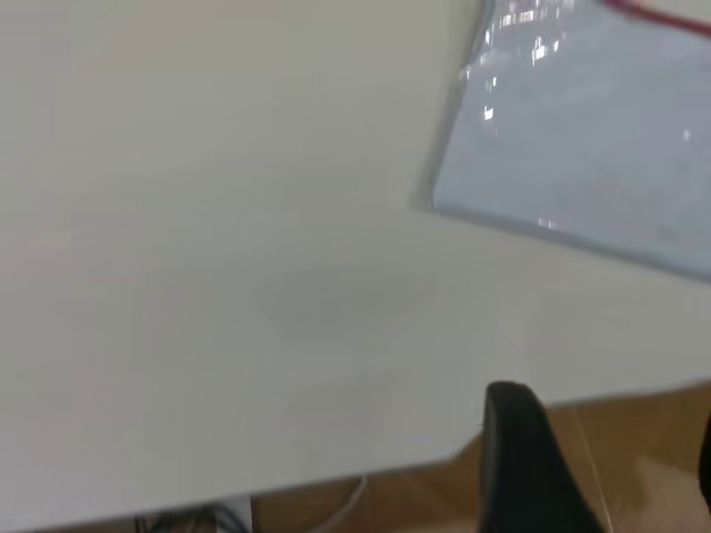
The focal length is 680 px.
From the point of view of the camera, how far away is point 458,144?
1.821 ft

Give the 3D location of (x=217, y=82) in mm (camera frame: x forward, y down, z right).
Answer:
(579, -163, -123)

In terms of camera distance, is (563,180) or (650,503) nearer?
(563,180)

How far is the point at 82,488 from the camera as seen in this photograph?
0.45 meters

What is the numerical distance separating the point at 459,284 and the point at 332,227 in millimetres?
107

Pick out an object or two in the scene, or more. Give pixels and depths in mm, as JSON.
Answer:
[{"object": "brown floor", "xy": [644, 434], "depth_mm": 1452}]

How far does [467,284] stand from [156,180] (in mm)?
257

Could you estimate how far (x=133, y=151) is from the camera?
55.1 centimetres

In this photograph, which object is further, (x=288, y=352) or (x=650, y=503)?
(x=650, y=503)

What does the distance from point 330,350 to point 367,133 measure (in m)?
0.19

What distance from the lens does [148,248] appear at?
1.700 ft

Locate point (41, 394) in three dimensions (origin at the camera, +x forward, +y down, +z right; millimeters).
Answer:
(472, 83, -221)

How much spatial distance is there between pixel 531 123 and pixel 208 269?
286 mm

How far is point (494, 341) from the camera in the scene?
19.24 inches

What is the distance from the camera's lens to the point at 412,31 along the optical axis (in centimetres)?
60.1

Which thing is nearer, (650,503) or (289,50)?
(289,50)

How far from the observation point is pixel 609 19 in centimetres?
60.3

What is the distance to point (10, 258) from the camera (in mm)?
511
